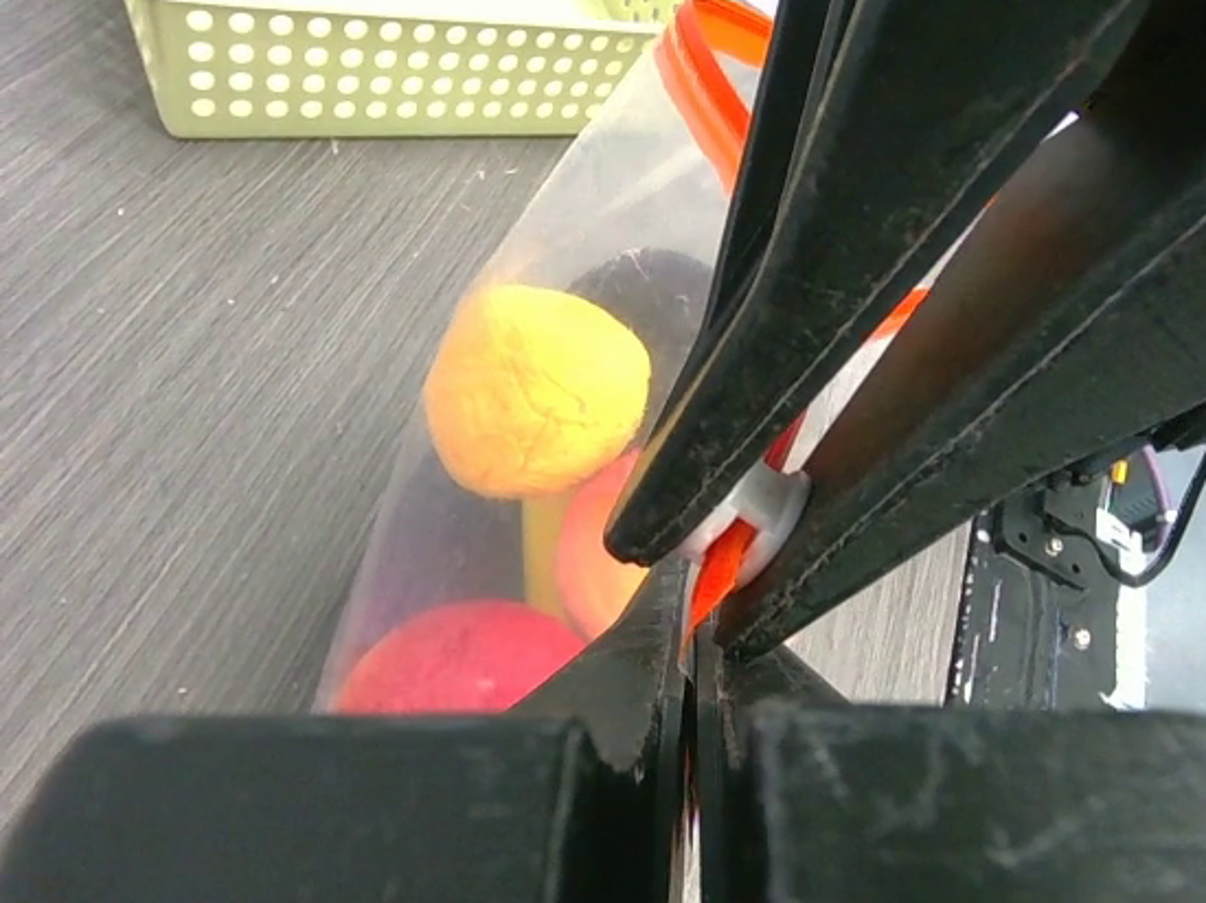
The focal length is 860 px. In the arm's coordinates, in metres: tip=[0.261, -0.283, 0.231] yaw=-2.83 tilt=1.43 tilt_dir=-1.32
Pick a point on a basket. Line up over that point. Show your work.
Basket: at (270, 42)
Where the gripper would land: (689, 573)
Offset right in the image ≈ -0.133 m
Offset up in the image ≈ 0.272 m
Image right, in the arm's axes = (cos(yaw), sin(yaw)) = (cos(-2.83), sin(-2.83)) = (-0.952, -0.307)
Image up, in the arm's axes = (-sin(yaw), cos(yaw)) = (0.307, -0.952)
Move = offset right × image right + offset up × image up = -0.133 × (-0.952, -0.307) + 0.272 × (0.307, -0.952) = (0.210, -0.218) m
Goal = tip + move = (0.261, -0.283) + (0.210, -0.218) = (0.471, -0.501) m
Length of the move = √(0.210² + (-0.218)²) = 0.303 m
Lined up already (within 0.02 m)? 0.303 ≥ 0.02, so no
